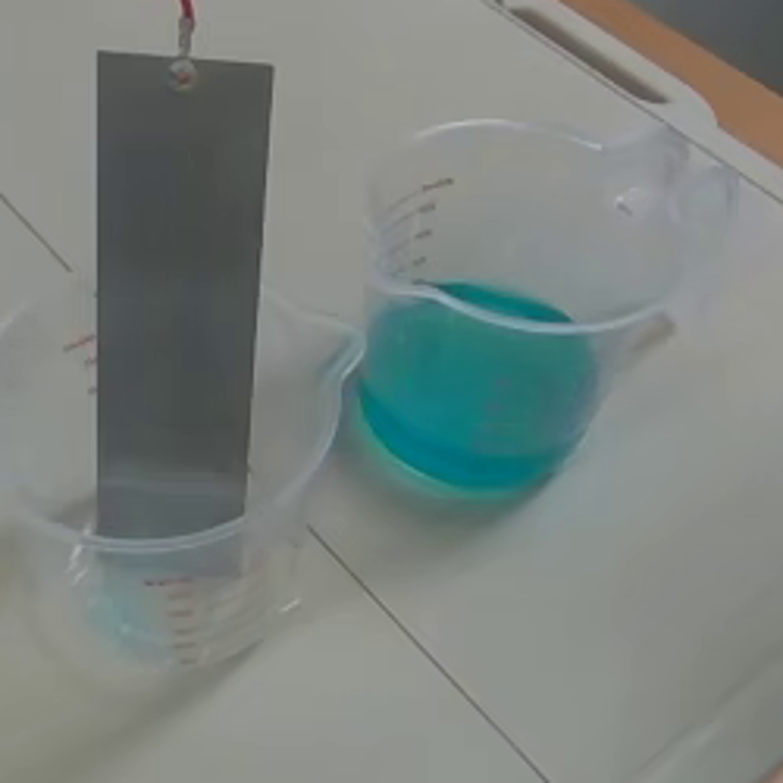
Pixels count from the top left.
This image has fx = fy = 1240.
true width of the blue solution - 72 mm
